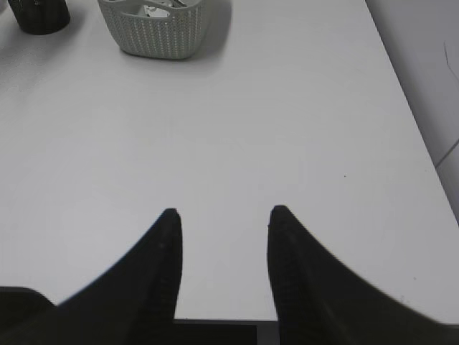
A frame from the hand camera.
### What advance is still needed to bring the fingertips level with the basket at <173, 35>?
Something like 0.409 metres.

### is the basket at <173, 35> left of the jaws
Yes

